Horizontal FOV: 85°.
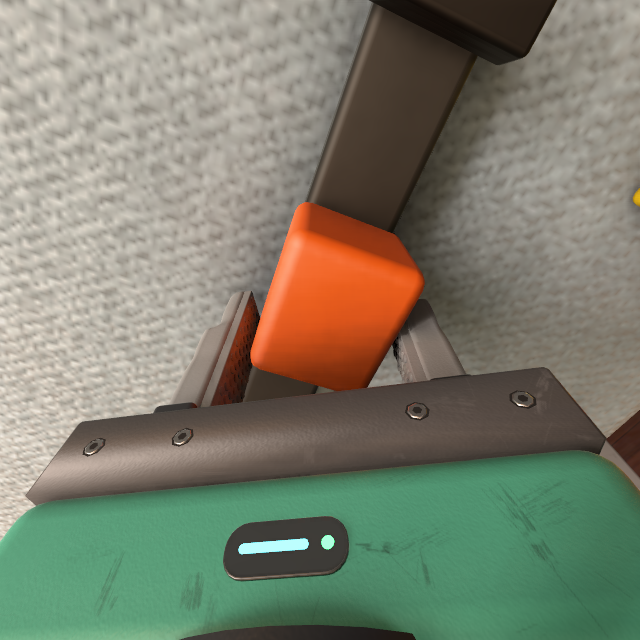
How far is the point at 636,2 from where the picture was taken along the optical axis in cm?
12.1

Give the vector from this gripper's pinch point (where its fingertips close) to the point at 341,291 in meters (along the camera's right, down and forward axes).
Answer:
(0.007, 0.002, -0.063)

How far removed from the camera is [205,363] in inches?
4.62

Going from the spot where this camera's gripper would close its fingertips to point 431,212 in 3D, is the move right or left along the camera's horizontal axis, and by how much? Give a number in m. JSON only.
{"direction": "right", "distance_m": 0.052}

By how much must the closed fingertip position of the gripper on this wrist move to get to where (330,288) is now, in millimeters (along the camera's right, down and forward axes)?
(4, 1, -63)

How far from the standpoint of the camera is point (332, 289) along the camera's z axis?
0.334 ft

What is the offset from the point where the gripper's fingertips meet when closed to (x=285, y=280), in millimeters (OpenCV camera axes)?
(-9, -2, -64)

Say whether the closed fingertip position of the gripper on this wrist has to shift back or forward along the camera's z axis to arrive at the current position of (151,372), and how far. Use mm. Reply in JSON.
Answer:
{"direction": "forward", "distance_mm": 39}

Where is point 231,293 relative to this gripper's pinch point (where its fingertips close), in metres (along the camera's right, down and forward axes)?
(-0.045, -0.004, 0.013)

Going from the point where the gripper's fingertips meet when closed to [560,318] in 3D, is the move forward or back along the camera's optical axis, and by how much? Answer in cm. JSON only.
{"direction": "forward", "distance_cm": 2.1}

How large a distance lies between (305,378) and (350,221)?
59 millimetres

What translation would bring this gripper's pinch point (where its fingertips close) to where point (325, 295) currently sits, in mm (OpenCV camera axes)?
(3, 3, -62)

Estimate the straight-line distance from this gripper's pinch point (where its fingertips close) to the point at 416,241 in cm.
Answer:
5.4

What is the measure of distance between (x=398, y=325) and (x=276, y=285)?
4.0cm

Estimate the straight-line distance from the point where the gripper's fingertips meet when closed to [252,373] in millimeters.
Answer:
52

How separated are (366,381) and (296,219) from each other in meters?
0.059

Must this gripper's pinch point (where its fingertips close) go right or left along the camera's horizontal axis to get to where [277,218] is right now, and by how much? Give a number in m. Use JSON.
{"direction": "left", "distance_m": 0.018}

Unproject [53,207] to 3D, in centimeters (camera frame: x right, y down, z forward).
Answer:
(-12.1, -5.1, 15.6)

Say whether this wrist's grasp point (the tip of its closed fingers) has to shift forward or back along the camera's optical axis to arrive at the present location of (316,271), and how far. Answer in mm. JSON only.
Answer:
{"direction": "back", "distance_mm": 66}

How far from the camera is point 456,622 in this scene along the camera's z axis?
0.042m
